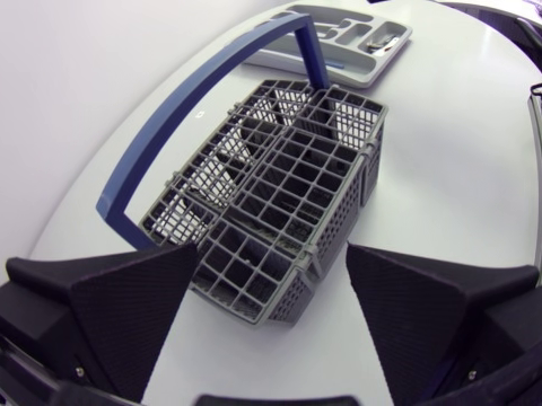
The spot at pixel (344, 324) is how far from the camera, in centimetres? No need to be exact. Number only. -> 24
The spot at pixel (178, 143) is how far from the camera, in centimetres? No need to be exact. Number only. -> 45
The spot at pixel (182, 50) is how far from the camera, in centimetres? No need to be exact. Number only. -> 64
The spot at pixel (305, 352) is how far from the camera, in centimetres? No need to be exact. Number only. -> 23
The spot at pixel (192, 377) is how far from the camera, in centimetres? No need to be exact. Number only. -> 24
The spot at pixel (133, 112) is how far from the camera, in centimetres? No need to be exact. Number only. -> 59
